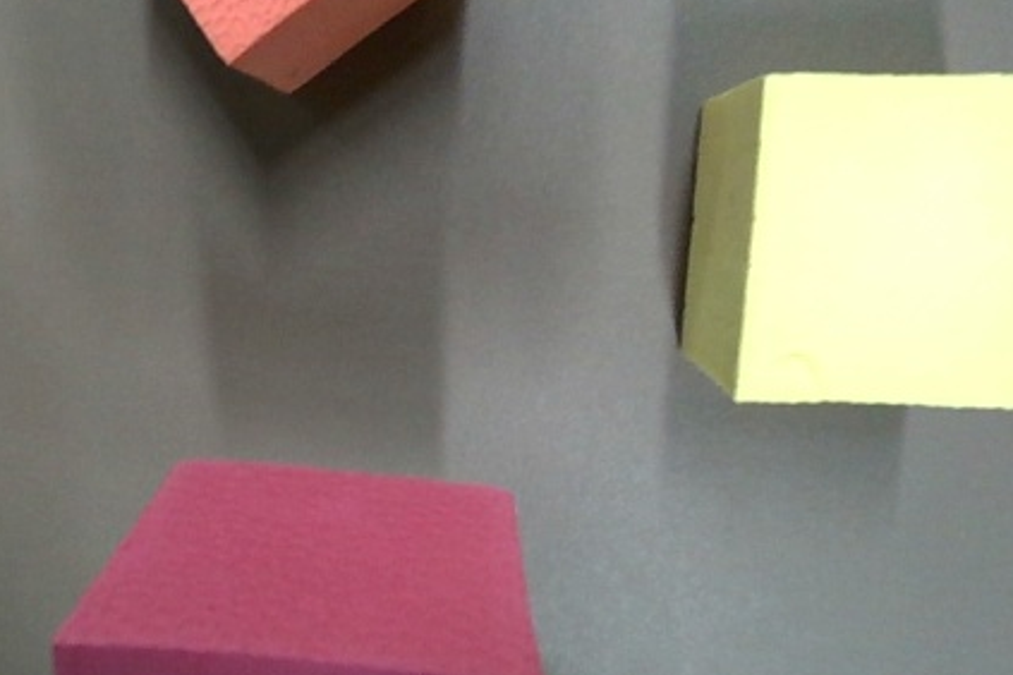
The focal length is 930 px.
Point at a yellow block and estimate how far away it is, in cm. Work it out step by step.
Position in the image: (882, 247)
Endpoints: (885, 402), (894, 77)
Span in the image = sqrt((894 - 885)^2 + (402 - 77)^2) = 325 px
Real span: about 6.2 cm
Distance from the camera = focal length * real span / span in the image = 930 * 6.2 / 325 = 17.7 cm
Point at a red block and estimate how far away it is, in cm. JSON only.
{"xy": [298, 666], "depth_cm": 10.7}
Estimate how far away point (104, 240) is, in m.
0.258
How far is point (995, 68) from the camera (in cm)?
22.3
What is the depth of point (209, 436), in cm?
26.5
